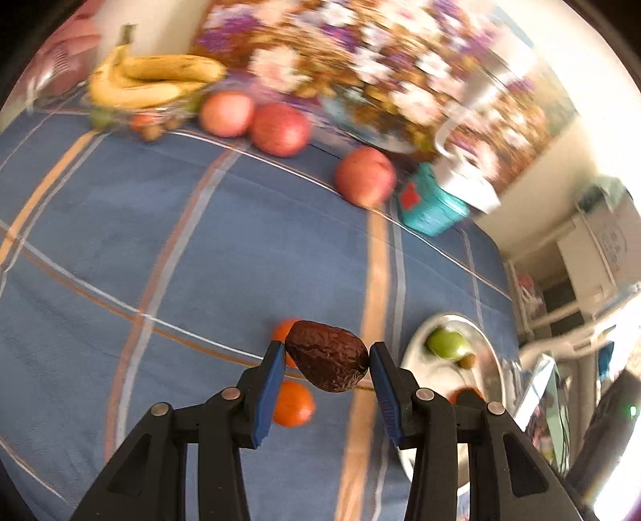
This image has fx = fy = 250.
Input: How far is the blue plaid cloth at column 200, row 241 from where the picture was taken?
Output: 199 millimetres
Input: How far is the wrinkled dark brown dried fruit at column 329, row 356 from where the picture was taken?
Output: 113 millimetres
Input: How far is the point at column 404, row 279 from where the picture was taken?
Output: 286 millimetres
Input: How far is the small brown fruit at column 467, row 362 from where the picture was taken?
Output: 275 millimetres
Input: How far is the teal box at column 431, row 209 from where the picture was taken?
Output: 306 millimetres
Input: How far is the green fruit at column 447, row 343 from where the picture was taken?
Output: 252 millimetres
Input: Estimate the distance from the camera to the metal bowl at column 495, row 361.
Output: 283 millimetres
